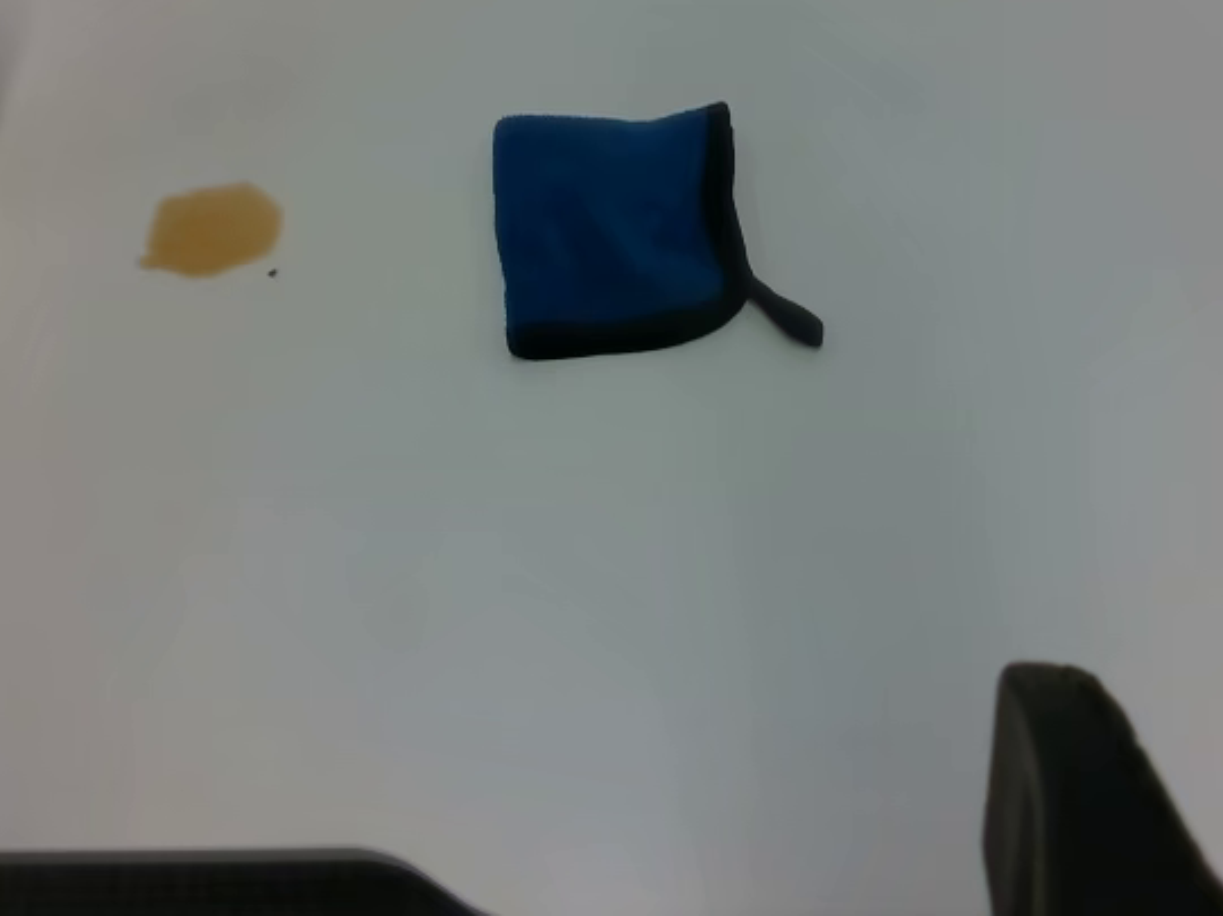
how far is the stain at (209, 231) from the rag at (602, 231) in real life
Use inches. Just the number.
6.9
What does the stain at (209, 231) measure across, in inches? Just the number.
2.3
